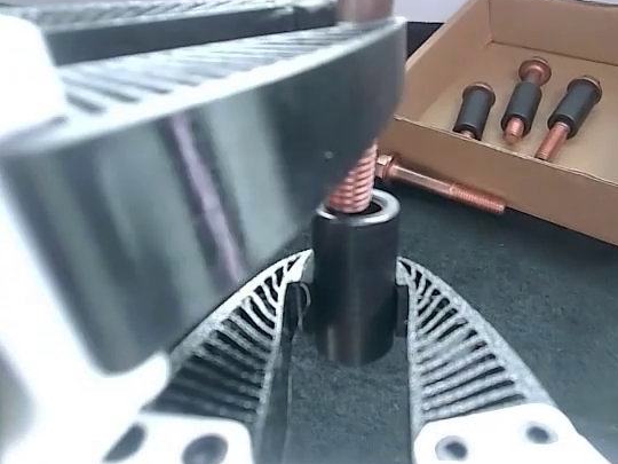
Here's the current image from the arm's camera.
Edge to edge, the black sleeve spans 1.8 centimetres.
Relative to the camera, the box sits at a depth of 26.4 centimetres.
